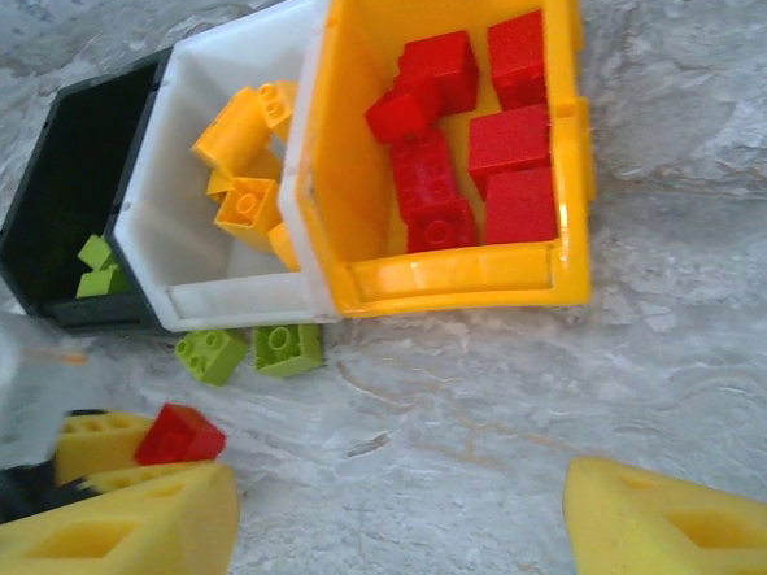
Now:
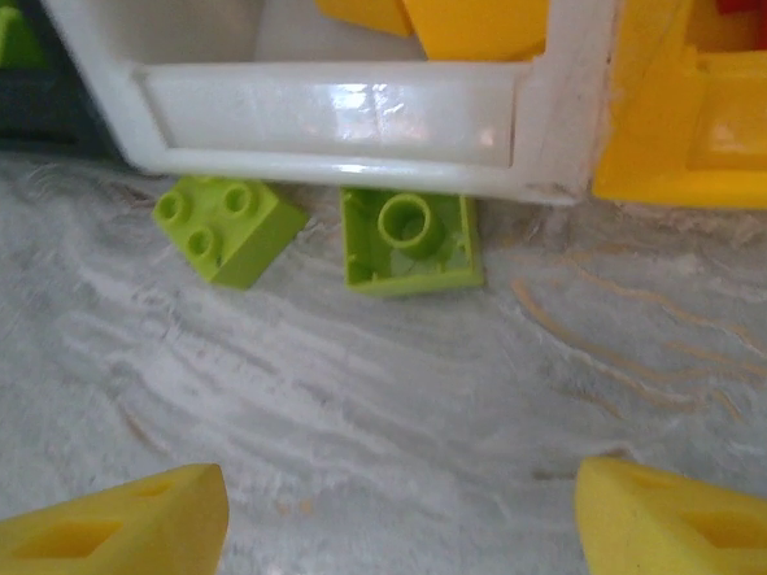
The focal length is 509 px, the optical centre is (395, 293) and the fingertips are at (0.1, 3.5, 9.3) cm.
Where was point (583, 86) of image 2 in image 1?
[317, 278]
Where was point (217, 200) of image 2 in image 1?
[203, 341]
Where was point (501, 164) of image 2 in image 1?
[303, 309]
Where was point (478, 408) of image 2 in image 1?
[323, 426]
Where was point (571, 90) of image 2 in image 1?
[314, 280]
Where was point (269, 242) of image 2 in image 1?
[228, 358]
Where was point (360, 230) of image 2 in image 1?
[261, 345]
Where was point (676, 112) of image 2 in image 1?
[347, 283]
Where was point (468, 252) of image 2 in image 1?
[302, 348]
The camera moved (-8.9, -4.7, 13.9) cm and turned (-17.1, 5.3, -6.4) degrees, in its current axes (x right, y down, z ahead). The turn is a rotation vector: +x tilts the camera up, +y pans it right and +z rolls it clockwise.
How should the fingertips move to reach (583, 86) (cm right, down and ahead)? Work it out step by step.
Match in image 1: (317, 278)
Lens distortion: small
Corrected for the turn = (317, 278) rotated by (17.1, -5.3, 6.4) degrees = (273, 106)
Shift in x = 273 − 583 = -310 px
Pixels from centre = 273 − 395 = -122 px
Depth = (focal length × move right − pixels from centre × move ahead) / shift = (509 × (-8.9) − (-122) × 13.9) / (-310) = (-4530.1 − (-1695.8)) / (-310) = -2834.3 / (-310) = 9.1 cm
Right of the camera = (x − centre x) × depth / focal length = (583 − 395) × 9.1 / 509 = 3.4 cm
Down from the camera = (y − centre y) × depth / focal length = (86 − 293) × 9.1 / 509 = -3.7 cm
From the fingertips = (right, down, depth) − fingertips = (3.4, -3.7, 9.1) − (0.1, 3.5, 9.3) = (3.3, -7.2, -0.2) cm
Between the fingers? no
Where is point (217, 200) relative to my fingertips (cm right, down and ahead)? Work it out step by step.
Match in image 1: (203, 341)
Lens distortion: small
Corrected for the turn = (203, 341) rotated by (17.1, -5.3, 6.4) degrees = (146, 160)
Shift in x = 146 − 217 = -71 px
Pixels from centre = 146 − 395 = -249 px
Depth = (focal length × move right − pixels from centre × move ahead) / shift = (509 × (-8.9) − (-249) × 13.9) / (-71) = (-4530.1 − (-3461.1)) / (-71) = -1069 / (-71) = 15.1 cm
Right of the camera = (x − centre x) × depth / focal length = (217 − 395) × 15.1 / 509 = -5.3 cm
Down from the camera = (y − centre y) × depth / focal length = (200 − 293) × 15.1 / 509 = -2.8 cm
From the fingertips = (right, down, depth) − fingertips = (-5.3, -2.8, 15.1) − (0.1, 3.5, 9.3) = (-5.4, -6.3, 5.8) cm
Between the fingers? no
